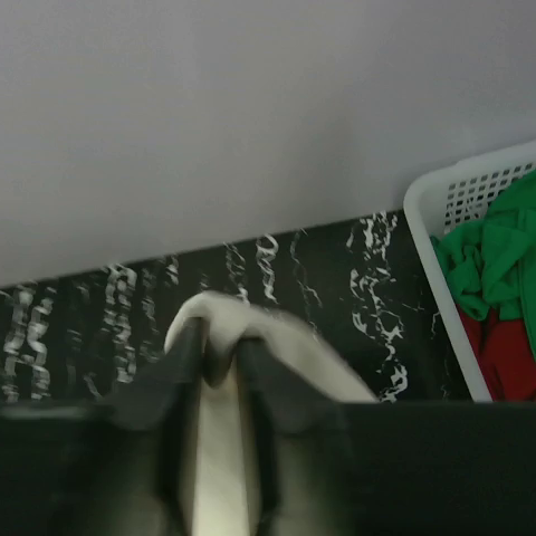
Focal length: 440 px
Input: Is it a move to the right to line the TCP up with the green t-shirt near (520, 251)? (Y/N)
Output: Y.
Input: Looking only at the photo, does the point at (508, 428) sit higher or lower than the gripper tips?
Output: Lower.
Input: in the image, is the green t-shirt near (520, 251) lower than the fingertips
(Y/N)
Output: N.
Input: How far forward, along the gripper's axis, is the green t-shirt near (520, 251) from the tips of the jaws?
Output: 18.1 centimetres.
